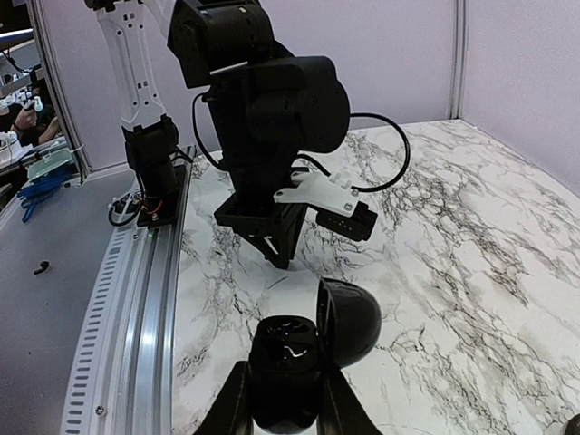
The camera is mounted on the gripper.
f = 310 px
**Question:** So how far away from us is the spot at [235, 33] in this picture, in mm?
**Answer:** 216 mm.

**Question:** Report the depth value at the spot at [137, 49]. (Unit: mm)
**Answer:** 371 mm.

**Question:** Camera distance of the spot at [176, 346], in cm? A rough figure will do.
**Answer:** 29 cm.

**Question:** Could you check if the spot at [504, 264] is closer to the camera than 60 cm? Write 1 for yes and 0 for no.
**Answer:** 1

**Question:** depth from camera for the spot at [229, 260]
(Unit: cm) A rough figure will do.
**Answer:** 39 cm.

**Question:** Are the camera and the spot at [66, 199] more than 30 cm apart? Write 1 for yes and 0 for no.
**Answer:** 1

